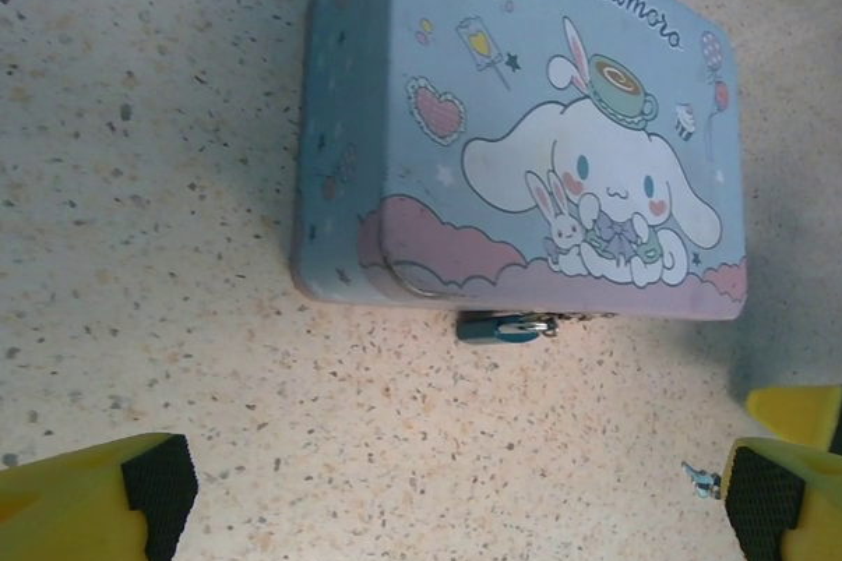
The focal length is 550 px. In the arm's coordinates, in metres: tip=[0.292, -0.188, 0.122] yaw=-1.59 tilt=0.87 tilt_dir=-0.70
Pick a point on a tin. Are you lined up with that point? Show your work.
Tin: pixel (419, 98)
Spot straight below the gripper: (258, 409)
Error right in the picture ~ 0.014 m
Error up in the picture ~ 0.086 m
Picture right, in the arm's axes = (cos(yaw), sin(yaw)) = (cos(-1.59), sin(-1.59)) = (-0.019, -1.000)
Picture up, in the arm's axes = (-sin(yaw), cos(yaw)) = (1.000, -0.019)
Move = error right * picture right + error up * picture up = 0.014 * (-0.019, -1.000) + 0.086 * (1.000, -0.019) = (0.086, -0.016) m
Target = tip + move = (0.292, -0.188) + (0.086, -0.016) = (0.378, -0.204) m
Length of the move = sqrt(0.086**2 + (-0.016)**2) = 0.087 m
Lined up (within 0.02 m)? 0.087 >= 0.02, so no
